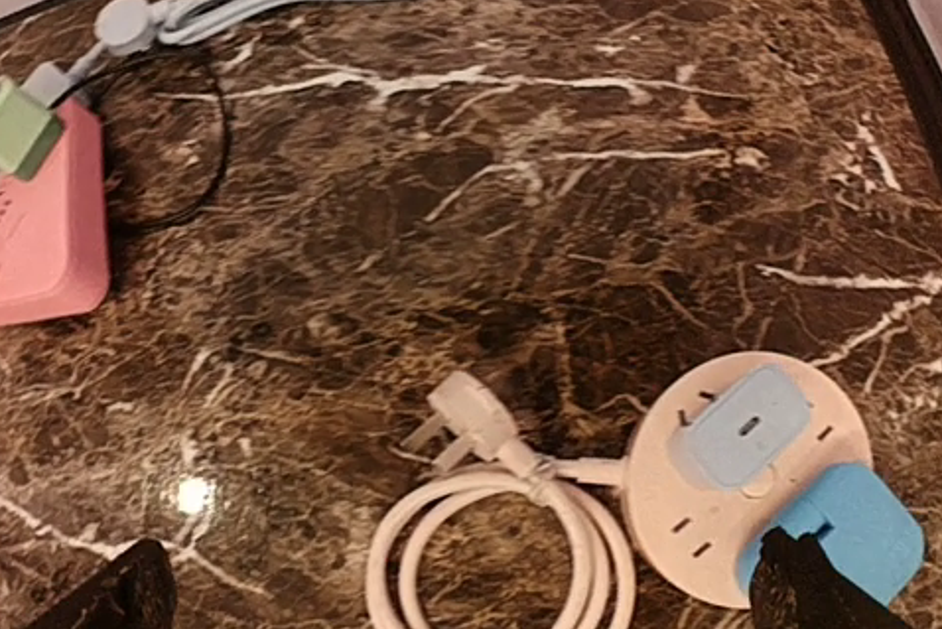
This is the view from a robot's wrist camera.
With x growing to the right, is centre_x minus the light blue plug at (745, 426)'s x less than zero?
Yes.
If the round pink socket at (716, 509) were nudged away from the picture's centre line, which way would it travel, left or right?
Right.
To get the light blue plug at (745, 426) out of the picture by the longest sideways route, do I slide it right or left?
Left.
After mirroring the image left-to-right, is the round pink socket at (716, 509) on the right or left side?
Left.
